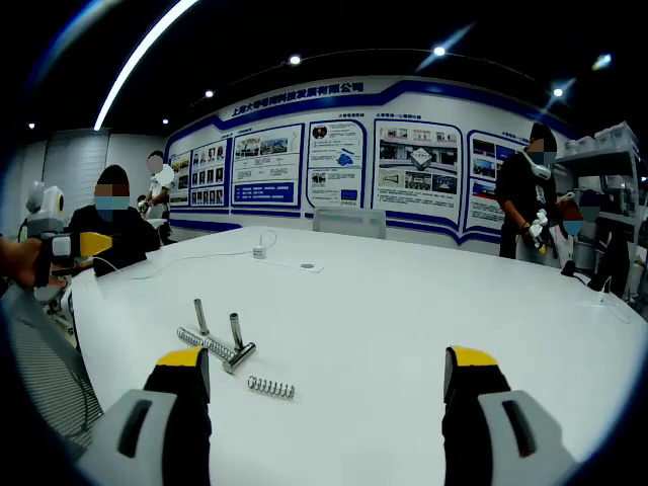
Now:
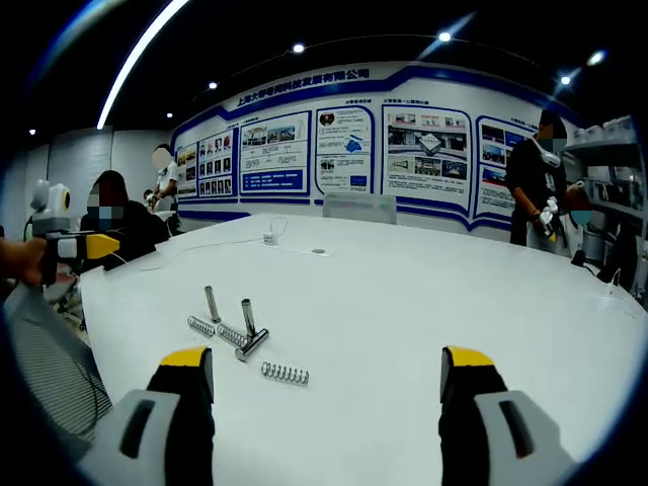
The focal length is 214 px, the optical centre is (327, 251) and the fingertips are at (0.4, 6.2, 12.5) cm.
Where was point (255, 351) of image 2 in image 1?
[242, 364]
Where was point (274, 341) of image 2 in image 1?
[260, 354]
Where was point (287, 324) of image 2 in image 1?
[273, 338]
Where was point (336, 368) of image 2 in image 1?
[322, 381]
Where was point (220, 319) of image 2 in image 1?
[208, 332]
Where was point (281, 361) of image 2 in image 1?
[267, 376]
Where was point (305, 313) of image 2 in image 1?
[292, 327]
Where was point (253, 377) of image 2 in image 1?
[240, 390]
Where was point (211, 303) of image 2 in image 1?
[199, 315]
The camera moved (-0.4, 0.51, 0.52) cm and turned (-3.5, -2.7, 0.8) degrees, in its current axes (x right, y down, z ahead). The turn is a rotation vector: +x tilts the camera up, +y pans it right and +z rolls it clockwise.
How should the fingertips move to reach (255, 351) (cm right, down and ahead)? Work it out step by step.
Same point in image 1: (242, 364)
Lens distortion: too large to triangulate
Estimated depth ≈ 23.8 cm
Right of the camera ≈ -9.1 cm
Down from the camera ≈ 12.7 cm
From the fingertips = (right, down, depth) - fingertips = (-9.1, 12.7, 23.8) - (0.4, 6.2, 12.5) = (-9.5, 6.5, 11.3) cm
Would the fingertips close on that exact spot? no
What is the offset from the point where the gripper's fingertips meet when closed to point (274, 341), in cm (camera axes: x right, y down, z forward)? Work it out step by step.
Same point in image 1: (260, 354)
Lens distortion: too large to triangulate
Estimated depth ≈ 26.1 cm
Right of the camera ≈ -7.1 cm
Down from the camera ≈ 12.0 cm
From the fingertips = (right, down, depth) - fingertips = (-7.1, 12.0, 26.1) - (0.4, 6.2, 12.5) = (-7.5, 5.8, 13.6) cm
Would the fingertips close on that exact spot? no
